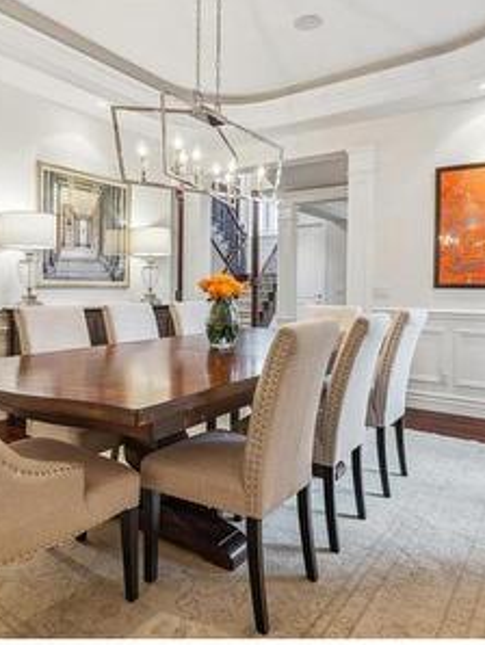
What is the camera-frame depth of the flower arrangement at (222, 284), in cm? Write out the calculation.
Edge pixels: (198, 286), (245, 284)
Actual size across the line of sight ≈ 23.8 cm
Size in pixels = √((245 − 198)² + (286 − 284)²) = 47 px
Focal length ≈ 500 px
Distance = focal length × actual size ÷ size in pixels = 500 × 23.8 ÷ 47 = 253.2 cm
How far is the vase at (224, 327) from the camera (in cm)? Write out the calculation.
Edge pixels: (222, 298), (222, 350)
Actual size across the line of sight ≈ 26.7 cm
Size in pixels = 350 − 298 = 52 px
Distance = focal length × actual size ÷ size in pixels = 500 × 26.7 ÷ 52 = 256.7 cm
